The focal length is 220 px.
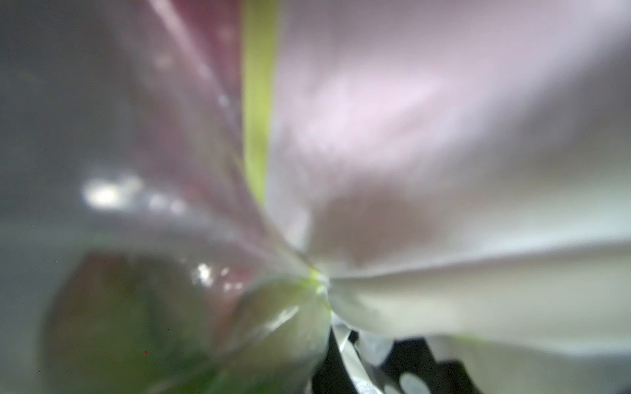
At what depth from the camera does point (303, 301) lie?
0.10 meters

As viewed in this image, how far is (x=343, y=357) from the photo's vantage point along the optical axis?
0.545 ft

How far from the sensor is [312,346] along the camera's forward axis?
0.225 feet
